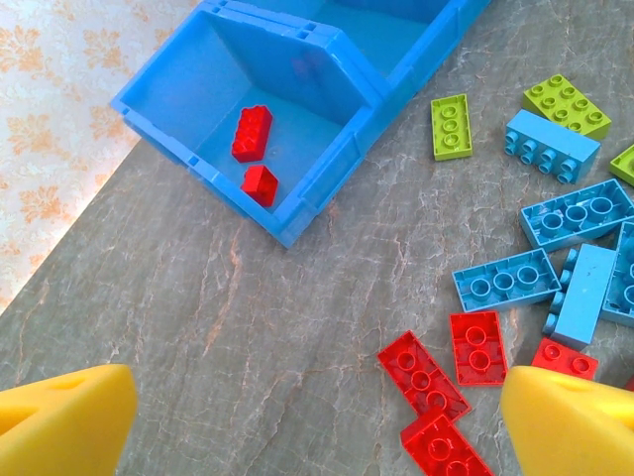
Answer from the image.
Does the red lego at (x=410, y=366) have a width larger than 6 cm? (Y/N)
N
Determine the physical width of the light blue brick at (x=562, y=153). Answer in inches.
1.4
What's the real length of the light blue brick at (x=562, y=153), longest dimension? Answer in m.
0.066
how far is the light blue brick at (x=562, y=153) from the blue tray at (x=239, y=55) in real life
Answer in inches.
13.8
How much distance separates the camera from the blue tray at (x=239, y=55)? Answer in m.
0.452
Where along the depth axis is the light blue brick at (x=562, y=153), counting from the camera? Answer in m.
0.284
